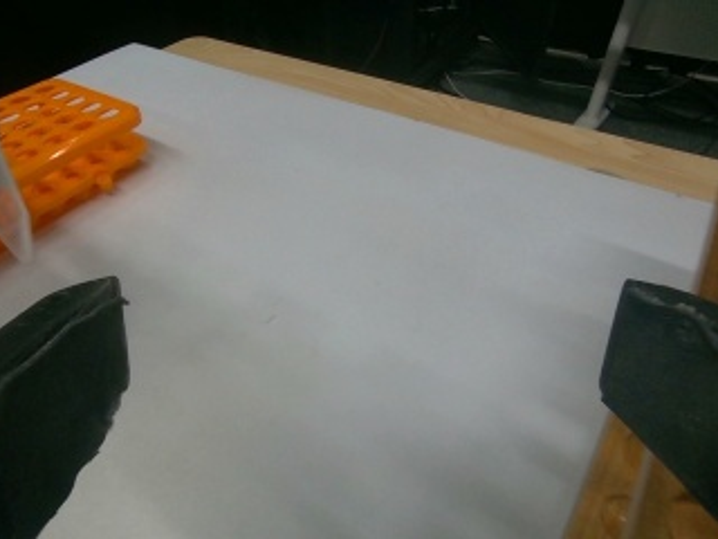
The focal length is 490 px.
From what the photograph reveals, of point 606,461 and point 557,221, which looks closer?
point 606,461

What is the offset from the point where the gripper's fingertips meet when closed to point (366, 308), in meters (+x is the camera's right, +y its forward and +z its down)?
(0.006, 0.164, 0.016)

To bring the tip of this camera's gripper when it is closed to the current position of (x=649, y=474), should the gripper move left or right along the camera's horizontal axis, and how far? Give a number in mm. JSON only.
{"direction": "right", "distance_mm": 74}

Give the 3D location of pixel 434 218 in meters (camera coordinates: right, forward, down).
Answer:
(0.050, 0.333, -0.034)

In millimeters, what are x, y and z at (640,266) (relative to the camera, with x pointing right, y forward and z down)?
(164, 300, -2)

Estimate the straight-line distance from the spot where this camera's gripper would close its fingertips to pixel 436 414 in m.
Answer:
0.14

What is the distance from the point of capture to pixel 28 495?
5.7 centimetres

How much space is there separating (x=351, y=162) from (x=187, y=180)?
0.13 metres

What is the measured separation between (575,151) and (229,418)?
358 millimetres

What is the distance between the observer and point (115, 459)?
0.21 meters

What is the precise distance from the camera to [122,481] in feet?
0.67

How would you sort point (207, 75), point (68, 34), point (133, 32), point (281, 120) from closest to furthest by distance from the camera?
point (281, 120) → point (207, 75) → point (68, 34) → point (133, 32)

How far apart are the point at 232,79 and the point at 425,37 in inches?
55.47

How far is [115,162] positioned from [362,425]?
274mm

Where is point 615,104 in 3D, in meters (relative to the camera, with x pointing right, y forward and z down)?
(0.869, 1.739, -0.562)

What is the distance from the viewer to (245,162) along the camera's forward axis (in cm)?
38.6

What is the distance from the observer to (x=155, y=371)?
0.806ft

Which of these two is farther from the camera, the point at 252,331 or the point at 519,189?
the point at 519,189

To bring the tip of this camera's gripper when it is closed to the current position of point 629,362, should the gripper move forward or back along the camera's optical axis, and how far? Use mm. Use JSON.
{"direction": "back", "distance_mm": 31}

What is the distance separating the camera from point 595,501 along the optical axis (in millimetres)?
191

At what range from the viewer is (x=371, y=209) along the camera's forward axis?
1.118 feet

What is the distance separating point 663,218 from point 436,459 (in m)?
0.23

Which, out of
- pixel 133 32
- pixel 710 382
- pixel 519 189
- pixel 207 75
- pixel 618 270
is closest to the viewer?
pixel 710 382

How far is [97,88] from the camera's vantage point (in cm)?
49.3

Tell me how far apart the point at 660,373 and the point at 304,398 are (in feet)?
0.59

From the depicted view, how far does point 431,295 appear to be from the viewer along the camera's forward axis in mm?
284

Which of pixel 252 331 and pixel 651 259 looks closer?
pixel 252 331
